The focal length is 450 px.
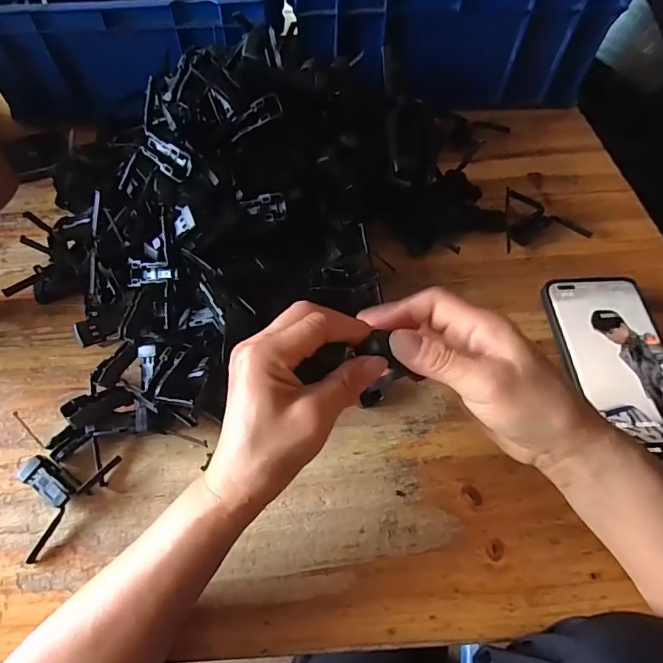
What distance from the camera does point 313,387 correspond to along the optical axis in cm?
23.6

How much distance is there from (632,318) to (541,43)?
34.0 centimetres

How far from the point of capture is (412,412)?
35.3 cm

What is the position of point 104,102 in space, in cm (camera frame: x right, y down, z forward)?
(-26.3, -26.2, 51.3)

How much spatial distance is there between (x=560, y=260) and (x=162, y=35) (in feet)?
1.487

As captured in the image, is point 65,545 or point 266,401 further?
point 65,545

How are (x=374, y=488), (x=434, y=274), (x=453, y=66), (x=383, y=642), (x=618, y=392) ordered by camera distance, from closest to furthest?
(x=383, y=642) → (x=374, y=488) → (x=618, y=392) → (x=434, y=274) → (x=453, y=66)

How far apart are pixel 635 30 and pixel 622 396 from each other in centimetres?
64.8

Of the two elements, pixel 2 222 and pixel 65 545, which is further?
pixel 2 222

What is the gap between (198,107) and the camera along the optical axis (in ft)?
1.189

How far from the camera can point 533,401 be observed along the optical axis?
23.5cm

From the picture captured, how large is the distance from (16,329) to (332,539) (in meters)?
0.324

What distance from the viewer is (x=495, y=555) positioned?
299mm

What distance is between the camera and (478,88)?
0.562 m

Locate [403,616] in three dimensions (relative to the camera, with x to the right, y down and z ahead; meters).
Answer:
(0.043, 0.175, 0.277)

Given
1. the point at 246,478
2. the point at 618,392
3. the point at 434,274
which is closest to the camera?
the point at 246,478

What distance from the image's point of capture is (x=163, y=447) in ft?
1.088

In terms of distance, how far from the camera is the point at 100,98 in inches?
20.09

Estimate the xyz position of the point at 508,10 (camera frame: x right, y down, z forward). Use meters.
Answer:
(0.180, -0.329, 0.493)

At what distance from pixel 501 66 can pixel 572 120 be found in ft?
0.345

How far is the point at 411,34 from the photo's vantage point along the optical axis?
21.43 inches

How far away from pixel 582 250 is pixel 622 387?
15.2 centimetres

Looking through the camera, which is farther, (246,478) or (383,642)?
(383,642)
